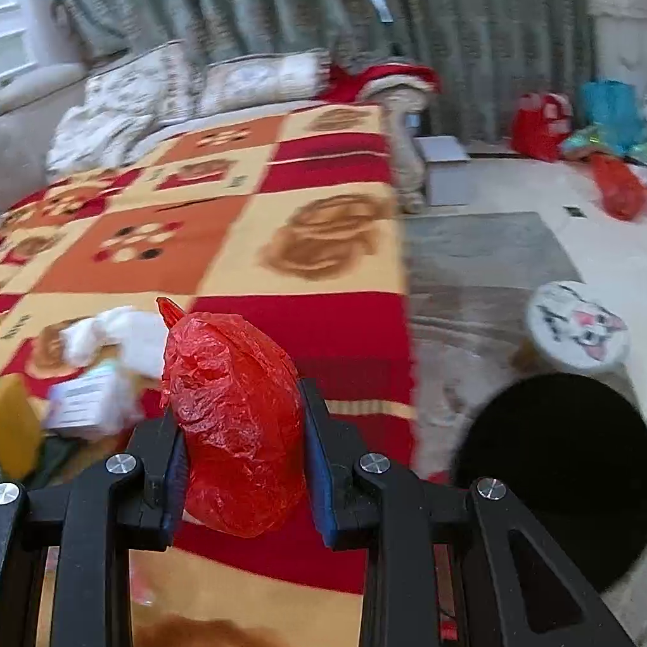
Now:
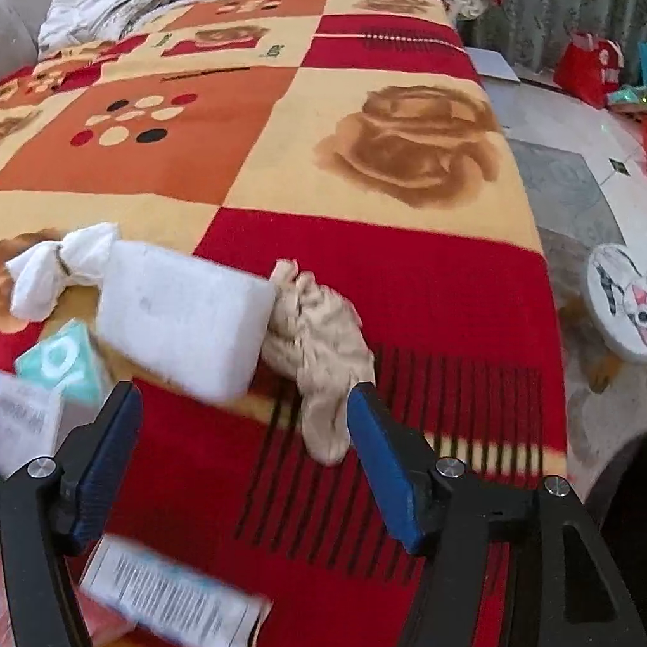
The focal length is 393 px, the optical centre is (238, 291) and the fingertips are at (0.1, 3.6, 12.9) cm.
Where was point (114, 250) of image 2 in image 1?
[132, 318]
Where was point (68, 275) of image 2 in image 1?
[103, 338]
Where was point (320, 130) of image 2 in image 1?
[261, 240]
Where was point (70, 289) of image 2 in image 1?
[103, 347]
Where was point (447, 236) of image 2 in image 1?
[331, 295]
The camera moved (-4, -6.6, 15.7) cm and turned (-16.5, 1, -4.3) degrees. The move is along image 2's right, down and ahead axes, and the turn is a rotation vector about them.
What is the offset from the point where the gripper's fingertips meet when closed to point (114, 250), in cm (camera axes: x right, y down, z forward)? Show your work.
Same point in image 1: (132, 318)
Lens distortion: small
Corrected for the turn = (132, 318) rotated by (16.5, -1, 4.3) degrees = (124, 195)
Disparity in y = 195 - 250 = -55 px
Pixels from centre = 195 - 291 = -96 px
Depth = (focal length · move down - pixels from centre · move ahead) / disparity = (393 · (-6.6) - (-96) · 15.7) / (-55) = (-2593.8 - (-1507.2)) / (-55) = -1086.6 / (-55) = 19.8 cm
Right of the camera ≈ -6.5 cm
Down from the camera ≈ -2.1 cm
From the fingertips = (right, down, depth) - fingertips = (-6.5, -2.1, 19.8) - (0.1, 3.6, 12.9) = (-6.6, -5.7, 6.9) cm
Between the fingers? no
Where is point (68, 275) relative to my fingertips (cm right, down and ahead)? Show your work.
Same point in image 1: (103, 338)
Lens distortion: too large to triangulate
Estimated depth ≈ 24.0 cm
Right of the camera ≈ -11.1 cm
Down from the camera ≈ -1.0 cm
From the fingertips = (right, down, depth) - fingertips = (-11.1, -1.0, 24.0) - (0.1, 3.6, 12.9) = (-11.2, -4.6, 11.1) cm
Between the fingers? no
